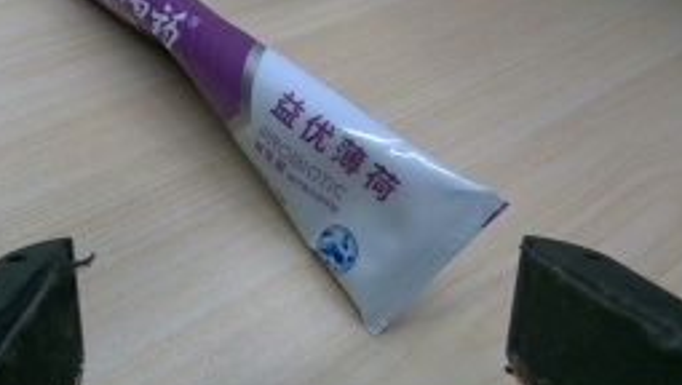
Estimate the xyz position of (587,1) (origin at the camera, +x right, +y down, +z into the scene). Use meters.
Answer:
(0.110, -0.086, 0.288)

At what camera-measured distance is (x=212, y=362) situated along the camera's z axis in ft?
0.445

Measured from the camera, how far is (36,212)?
0.489ft

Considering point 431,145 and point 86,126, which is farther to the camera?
point 431,145

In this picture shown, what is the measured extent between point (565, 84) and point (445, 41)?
0.049 m

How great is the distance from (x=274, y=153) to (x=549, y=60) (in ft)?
0.474

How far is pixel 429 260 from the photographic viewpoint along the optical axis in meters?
0.143

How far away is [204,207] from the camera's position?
164mm

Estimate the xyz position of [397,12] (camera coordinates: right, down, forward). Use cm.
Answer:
(2.2, -7.4, 24.9)

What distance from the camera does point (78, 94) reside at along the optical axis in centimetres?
18.0

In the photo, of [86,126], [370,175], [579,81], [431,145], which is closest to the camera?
[370,175]

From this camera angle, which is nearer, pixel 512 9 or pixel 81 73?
pixel 81 73

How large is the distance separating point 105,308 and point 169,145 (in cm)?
5.8

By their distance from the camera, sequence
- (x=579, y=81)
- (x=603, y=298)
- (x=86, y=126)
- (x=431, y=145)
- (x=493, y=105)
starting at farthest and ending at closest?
(x=579, y=81) → (x=493, y=105) → (x=431, y=145) → (x=86, y=126) → (x=603, y=298)

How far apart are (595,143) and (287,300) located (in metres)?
0.133

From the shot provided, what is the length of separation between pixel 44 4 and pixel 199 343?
0.146 m

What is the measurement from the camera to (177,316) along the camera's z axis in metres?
0.141

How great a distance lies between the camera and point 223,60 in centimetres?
15.8

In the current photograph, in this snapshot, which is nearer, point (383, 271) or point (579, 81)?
point (383, 271)

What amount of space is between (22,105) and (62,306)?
115 mm

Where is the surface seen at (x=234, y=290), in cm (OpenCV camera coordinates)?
(-2.8, 2.6, 15.0)

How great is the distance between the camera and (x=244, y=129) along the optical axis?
15.9 centimetres

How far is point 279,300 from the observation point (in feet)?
0.497
